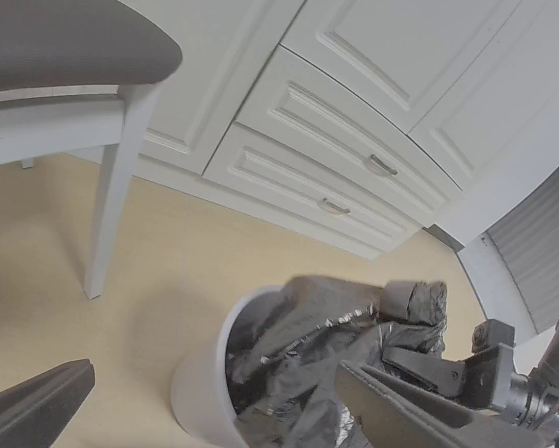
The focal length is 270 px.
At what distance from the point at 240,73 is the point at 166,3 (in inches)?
7.61

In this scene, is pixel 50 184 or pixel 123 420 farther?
pixel 50 184

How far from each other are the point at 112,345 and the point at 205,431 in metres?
0.223

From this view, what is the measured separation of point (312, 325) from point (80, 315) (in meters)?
0.400

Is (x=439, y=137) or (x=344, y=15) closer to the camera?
(x=344, y=15)

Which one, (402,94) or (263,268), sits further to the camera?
(263,268)

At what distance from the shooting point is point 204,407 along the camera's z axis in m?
0.258

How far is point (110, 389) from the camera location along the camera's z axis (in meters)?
0.325

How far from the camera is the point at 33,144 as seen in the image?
0.124 metres

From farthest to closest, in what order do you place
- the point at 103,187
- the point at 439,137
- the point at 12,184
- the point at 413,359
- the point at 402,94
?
the point at 439,137 → the point at 402,94 → the point at 12,184 → the point at 103,187 → the point at 413,359

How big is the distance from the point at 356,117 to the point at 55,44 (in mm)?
606

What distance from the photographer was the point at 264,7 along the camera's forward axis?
40.5cm

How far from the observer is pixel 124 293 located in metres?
0.440

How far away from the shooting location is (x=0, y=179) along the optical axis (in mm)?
378

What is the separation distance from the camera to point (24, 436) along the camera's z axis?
0.110ft

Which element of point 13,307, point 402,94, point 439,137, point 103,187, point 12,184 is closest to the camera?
point 103,187

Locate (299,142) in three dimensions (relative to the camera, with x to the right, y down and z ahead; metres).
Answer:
(0.050, -0.191, 0.630)

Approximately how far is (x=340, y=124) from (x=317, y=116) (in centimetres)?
6.3

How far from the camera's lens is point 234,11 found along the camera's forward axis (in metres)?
0.399

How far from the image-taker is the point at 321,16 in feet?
1.422

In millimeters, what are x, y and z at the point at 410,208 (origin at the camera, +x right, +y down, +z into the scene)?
(436, -52, 874)

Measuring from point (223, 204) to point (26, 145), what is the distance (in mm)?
646

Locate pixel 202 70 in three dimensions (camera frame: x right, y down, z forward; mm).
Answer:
(-138, -306, 469)
